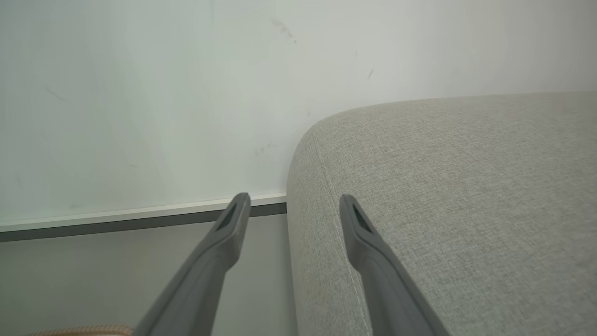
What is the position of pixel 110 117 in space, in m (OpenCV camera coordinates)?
(-0.357, -0.135, 0.427)

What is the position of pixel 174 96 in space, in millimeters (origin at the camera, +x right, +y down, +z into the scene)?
(-227, -170, 419)

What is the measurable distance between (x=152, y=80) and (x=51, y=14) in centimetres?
16.3

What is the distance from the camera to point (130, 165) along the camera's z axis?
0.498m

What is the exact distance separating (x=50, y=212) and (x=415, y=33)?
3.013ft

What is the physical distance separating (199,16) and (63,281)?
639mm

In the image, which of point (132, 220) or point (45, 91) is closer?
point (45, 91)

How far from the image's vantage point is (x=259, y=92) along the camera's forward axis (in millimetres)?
433

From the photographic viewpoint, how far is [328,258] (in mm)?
178

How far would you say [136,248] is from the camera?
0.568 m

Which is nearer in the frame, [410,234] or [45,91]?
[410,234]

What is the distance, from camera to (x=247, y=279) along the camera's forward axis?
499mm

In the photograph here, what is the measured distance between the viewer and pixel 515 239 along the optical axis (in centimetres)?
12.9

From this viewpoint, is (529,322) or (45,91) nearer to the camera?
(529,322)

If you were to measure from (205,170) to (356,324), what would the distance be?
1.577 feet

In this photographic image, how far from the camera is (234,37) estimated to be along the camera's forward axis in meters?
0.372

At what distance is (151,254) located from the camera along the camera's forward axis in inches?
21.82

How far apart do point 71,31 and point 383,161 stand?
1.666 ft

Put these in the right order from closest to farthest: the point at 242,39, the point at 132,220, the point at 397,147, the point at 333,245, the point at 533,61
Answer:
1. the point at 333,245
2. the point at 397,147
3. the point at 242,39
4. the point at 533,61
5. the point at 132,220

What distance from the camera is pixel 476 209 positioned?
0.149 m

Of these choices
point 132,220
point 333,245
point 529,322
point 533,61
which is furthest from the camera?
point 132,220

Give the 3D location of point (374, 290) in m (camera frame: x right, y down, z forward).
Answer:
(0.024, 0.031, 0.068)

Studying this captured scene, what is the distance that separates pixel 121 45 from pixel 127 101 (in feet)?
0.314
